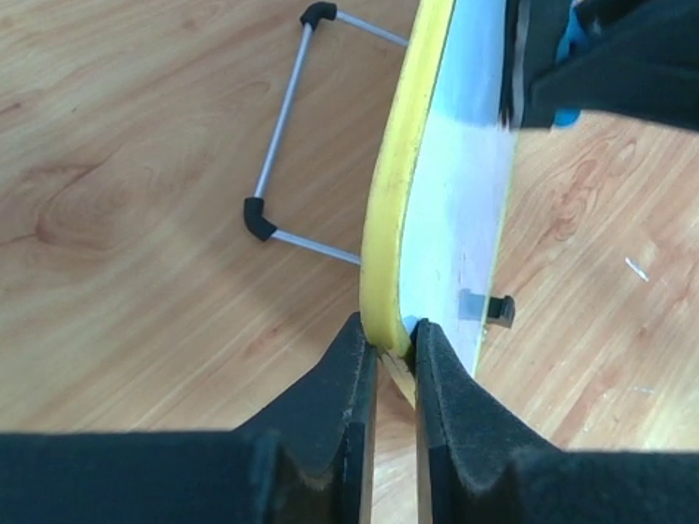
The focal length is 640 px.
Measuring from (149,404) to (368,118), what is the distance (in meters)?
0.209

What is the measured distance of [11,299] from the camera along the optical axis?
0.975 ft

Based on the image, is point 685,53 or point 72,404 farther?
point 72,404

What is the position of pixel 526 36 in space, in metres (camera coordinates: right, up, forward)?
(0.064, 0.082, 0.225)

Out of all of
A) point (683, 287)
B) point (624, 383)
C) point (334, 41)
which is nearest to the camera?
point (334, 41)

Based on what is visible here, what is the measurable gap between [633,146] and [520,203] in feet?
0.457

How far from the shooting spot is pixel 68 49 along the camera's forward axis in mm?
333

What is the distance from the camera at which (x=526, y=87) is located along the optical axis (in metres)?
0.240

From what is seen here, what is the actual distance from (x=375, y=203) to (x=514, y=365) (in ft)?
1.049

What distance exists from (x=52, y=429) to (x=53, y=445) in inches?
11.35

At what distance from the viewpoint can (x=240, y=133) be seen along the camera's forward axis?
360 mm

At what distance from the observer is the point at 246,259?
345 millimetres

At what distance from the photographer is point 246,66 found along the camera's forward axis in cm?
37.1

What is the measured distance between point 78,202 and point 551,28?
23.1cm

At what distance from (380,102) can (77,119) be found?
176mm

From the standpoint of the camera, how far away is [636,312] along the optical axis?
0.455m

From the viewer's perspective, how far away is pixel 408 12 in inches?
16.94

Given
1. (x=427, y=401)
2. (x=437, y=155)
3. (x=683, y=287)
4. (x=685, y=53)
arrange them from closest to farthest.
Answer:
1. (x=427, y=401)
2. (x=437, y=155)
3. (x=685, y=53)
4. (x=683, y=287)

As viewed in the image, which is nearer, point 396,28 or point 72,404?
point 72,404

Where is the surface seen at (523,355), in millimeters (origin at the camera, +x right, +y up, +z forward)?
(112, -60, 405)

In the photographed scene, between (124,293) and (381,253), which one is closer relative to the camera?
(381,253)

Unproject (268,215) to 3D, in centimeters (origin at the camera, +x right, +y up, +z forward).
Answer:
(-4.4, 2.6, 35.6)

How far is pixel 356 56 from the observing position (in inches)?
15.90
